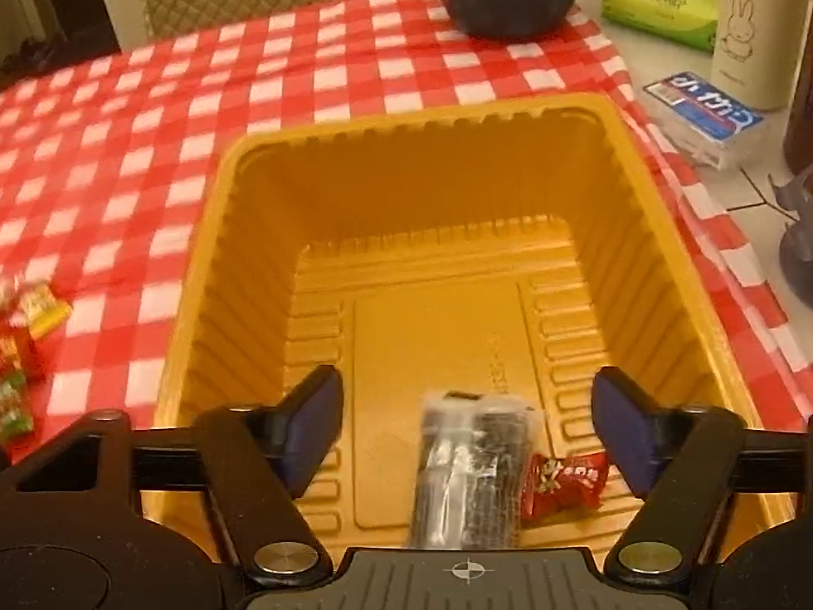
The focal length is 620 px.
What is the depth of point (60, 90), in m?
0.567
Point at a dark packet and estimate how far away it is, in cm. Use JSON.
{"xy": [469, 474], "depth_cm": 22.2}
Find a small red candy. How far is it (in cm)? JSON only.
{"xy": [565, 482], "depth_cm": 22.3}
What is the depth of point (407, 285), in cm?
32.7
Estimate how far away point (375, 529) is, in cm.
23.2
